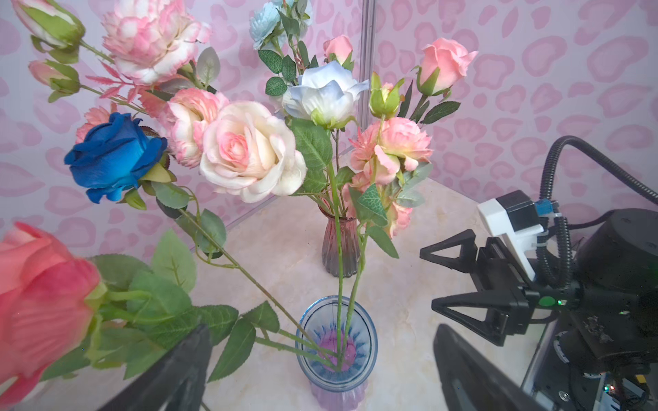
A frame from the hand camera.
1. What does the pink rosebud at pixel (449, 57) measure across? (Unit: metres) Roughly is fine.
0.05
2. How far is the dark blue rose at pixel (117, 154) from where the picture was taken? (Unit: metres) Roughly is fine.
0.17
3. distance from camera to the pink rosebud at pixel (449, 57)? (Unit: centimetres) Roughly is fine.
27
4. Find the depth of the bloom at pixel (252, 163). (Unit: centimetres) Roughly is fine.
17
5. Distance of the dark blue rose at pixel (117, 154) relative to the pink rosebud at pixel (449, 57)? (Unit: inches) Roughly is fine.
13
